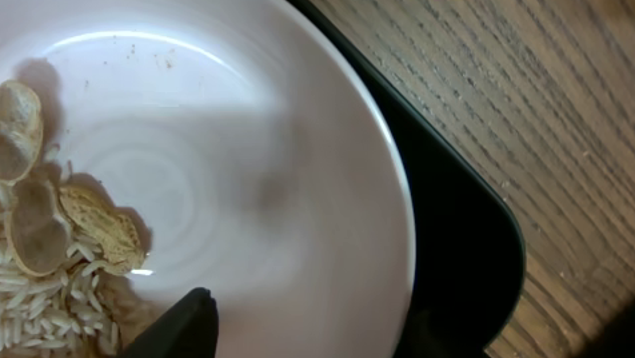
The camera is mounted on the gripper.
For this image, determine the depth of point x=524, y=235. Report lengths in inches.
~5.7 inches
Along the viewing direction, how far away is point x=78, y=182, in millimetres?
~109 millimetres
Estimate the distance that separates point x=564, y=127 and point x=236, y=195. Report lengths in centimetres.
~10.1 centimetres
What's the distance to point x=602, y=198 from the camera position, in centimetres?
~14.3 centimetres
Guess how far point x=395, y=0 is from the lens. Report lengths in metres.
~0.114 metres
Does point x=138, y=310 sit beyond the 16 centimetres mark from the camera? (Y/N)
N
